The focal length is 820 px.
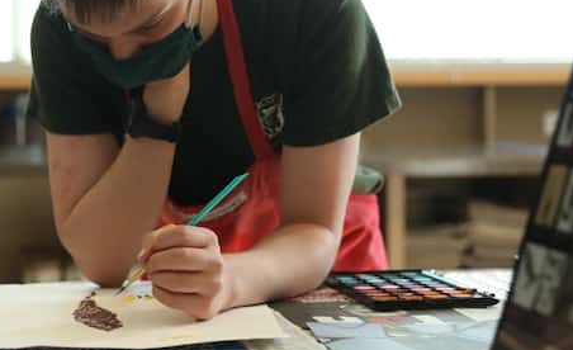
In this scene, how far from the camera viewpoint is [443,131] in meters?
3.24

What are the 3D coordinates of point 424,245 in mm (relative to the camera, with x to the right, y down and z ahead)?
(426, 219, 2648)

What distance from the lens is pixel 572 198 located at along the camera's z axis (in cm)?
57

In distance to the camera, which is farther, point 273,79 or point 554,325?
point 273,79

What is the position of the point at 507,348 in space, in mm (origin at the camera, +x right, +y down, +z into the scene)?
(163, 128, 637)

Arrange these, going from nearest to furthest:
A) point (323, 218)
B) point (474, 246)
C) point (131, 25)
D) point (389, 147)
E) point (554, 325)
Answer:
point (554, 325), point (131, 25), point (323, 218), point (474, 246), point (389, 147)

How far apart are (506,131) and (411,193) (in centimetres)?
61

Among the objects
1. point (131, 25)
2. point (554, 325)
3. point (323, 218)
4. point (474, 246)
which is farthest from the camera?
point (474, 246)

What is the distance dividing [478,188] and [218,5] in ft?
6.84

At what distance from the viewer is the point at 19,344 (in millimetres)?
798

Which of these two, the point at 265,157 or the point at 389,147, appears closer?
the point at 265,157

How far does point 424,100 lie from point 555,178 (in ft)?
8.66

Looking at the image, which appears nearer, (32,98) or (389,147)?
(32,98)

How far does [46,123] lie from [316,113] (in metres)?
0.41

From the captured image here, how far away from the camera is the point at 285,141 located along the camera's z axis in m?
1.16

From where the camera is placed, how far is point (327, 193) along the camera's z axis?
1142 mm

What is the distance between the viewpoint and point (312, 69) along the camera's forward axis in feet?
3.82

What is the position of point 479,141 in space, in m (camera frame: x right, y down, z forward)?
(0.73, -0.13, 3.24)

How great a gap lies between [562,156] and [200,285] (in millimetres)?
413

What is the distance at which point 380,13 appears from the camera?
3.16 m

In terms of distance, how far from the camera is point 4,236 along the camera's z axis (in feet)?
9.10

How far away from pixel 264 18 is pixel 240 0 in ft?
0.14

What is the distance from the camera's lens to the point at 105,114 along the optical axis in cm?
123
